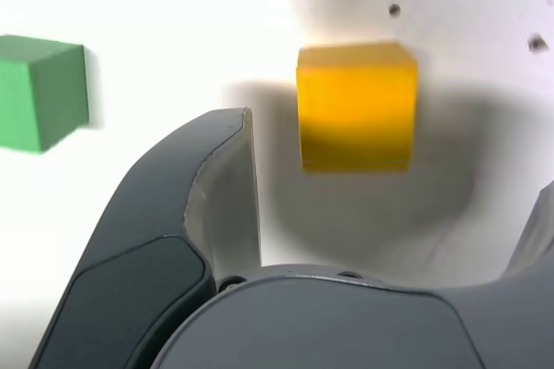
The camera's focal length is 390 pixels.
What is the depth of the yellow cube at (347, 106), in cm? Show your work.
True span ~ 4.0 cm
Edge pixels: (298, 108), (415, 105)
Apparent span = sqrt((415 - 298)**2 + (108 - 105)**2) = 117 px
Distance = focal length * true span / apparent span = 390 * 4.0 / 117 = 13.3 cm
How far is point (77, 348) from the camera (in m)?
0.059
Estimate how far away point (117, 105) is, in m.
0.195
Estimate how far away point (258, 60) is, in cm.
17.4
